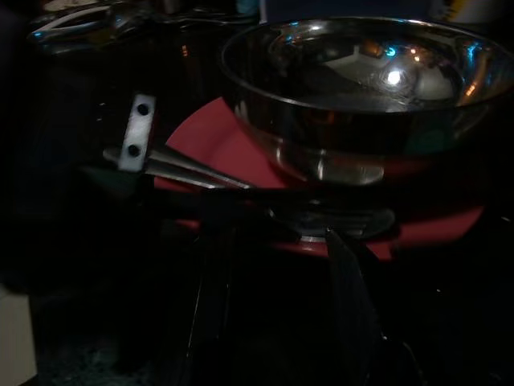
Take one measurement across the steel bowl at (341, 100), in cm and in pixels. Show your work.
Actual span ~ 12.3 cm
Opposite edges: (226, 100), (497, 100)
Span in the image = 497 - 226 = 271 px
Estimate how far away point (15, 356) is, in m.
0.154
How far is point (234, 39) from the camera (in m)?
0.201
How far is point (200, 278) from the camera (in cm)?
8.0
